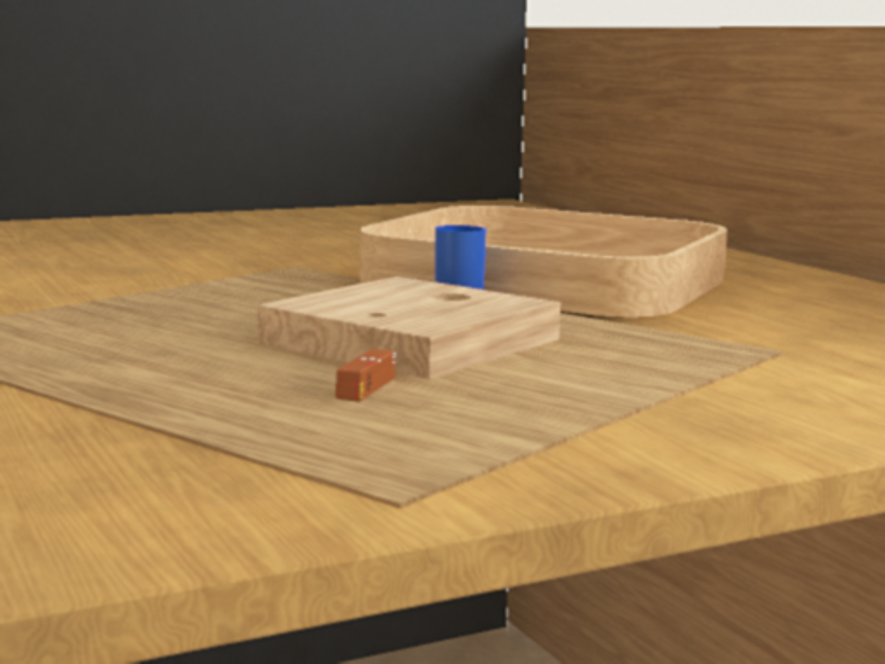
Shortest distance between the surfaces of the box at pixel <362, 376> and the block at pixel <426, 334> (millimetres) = 13
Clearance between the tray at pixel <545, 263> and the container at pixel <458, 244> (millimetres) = 10
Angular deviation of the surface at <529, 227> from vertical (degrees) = 0
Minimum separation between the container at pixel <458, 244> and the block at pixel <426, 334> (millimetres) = 20
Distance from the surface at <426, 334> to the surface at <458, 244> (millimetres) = 190
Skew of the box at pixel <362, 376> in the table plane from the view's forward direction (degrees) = 18
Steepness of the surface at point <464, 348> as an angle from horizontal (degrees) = 90
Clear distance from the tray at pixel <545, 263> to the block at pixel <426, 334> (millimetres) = 62
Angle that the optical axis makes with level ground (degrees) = 13
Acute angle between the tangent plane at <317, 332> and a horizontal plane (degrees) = 90
